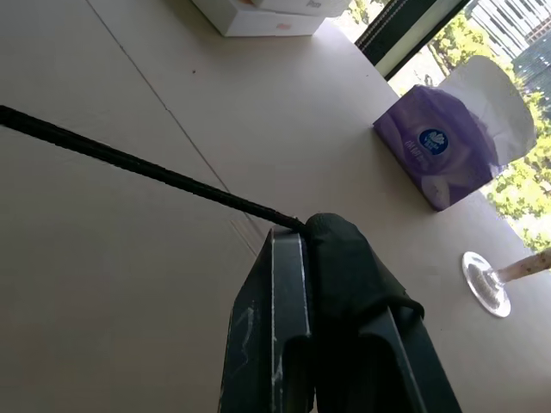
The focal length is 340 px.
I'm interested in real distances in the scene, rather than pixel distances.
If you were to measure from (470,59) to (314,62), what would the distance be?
15.7cm

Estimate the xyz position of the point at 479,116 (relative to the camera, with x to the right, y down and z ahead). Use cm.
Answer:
(19.8, -8.5, 31.9)

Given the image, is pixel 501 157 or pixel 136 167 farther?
pixel 501 157

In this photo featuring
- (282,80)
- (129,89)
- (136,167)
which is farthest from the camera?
(282,80)

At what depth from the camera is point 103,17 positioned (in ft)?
0.71

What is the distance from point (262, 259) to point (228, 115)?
0.18 meters

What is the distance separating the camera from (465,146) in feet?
1.03

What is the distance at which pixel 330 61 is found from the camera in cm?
41.2

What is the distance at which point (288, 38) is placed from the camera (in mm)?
375

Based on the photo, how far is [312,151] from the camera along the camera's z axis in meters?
0.27

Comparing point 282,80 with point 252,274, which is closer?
point 252,274

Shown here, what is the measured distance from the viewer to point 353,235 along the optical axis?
7.4 cm

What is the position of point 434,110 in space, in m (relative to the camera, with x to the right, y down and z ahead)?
(0.158, -0.091, 0.324)

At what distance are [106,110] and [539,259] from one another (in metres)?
0.36

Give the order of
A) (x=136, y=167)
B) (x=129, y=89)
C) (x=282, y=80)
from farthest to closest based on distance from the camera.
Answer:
1. (x=282, y=80)
2. (x=129, y=89)
3. (x=136, y=167)

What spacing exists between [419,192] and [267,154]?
195mm

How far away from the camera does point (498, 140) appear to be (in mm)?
315

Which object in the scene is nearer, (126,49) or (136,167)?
(136,167)

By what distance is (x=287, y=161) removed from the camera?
0.798 ft

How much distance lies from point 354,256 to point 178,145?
0.15 meters

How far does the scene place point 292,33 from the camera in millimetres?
370

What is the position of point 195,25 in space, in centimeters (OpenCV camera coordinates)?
(-6.0, -14.5, 27.3)

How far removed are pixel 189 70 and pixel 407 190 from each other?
0.752 feet
